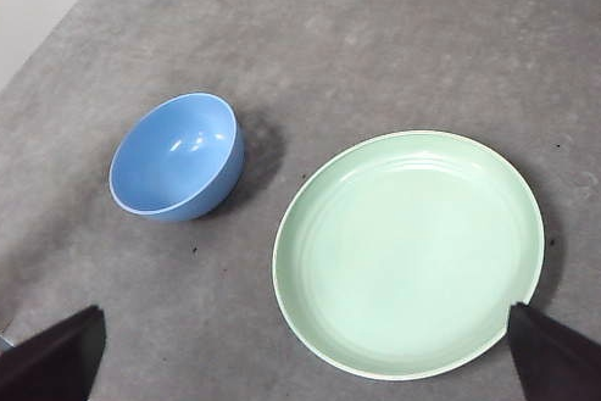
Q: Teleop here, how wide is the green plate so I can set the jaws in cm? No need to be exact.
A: 19 centimetres
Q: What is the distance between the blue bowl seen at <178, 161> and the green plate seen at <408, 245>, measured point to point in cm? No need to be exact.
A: ~26 centimetres
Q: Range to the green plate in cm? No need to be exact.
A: About 42 centimetres.
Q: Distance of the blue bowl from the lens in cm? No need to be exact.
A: Roughly 56 centimetres from the viewpoint.
